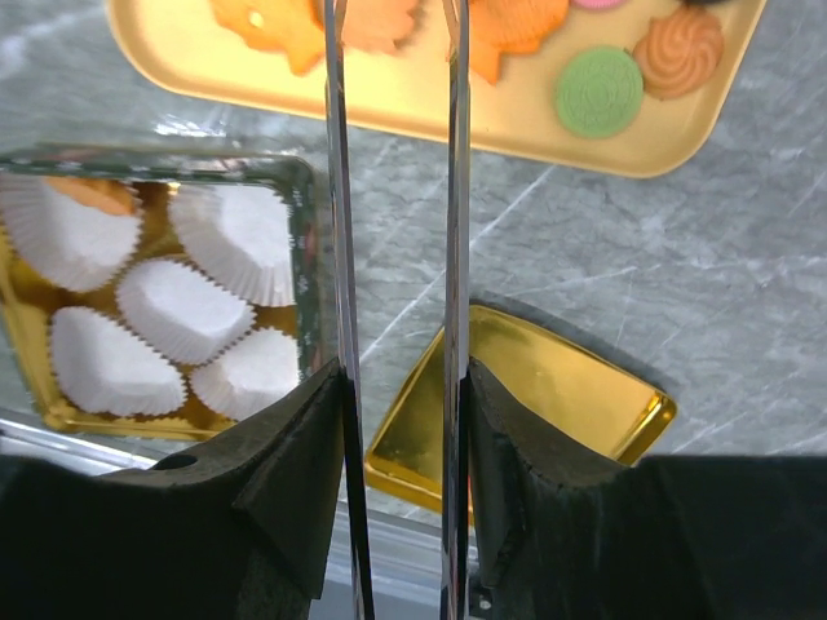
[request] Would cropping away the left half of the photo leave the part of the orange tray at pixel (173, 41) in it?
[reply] No.
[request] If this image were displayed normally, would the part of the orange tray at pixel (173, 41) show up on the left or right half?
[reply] Left.
